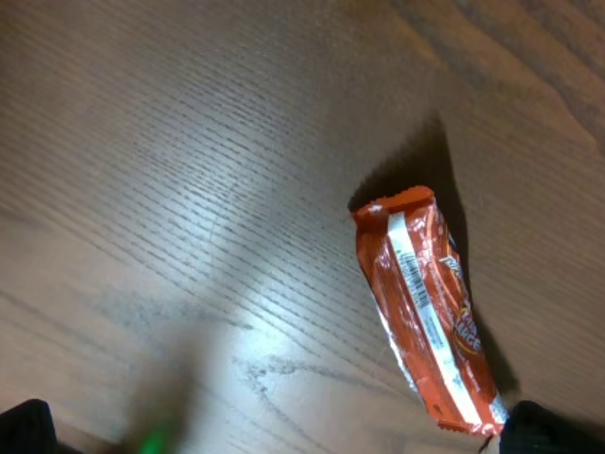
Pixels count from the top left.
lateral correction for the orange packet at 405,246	Right.
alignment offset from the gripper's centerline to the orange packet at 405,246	Right by 6.5 cm and down by 2.4 cm.
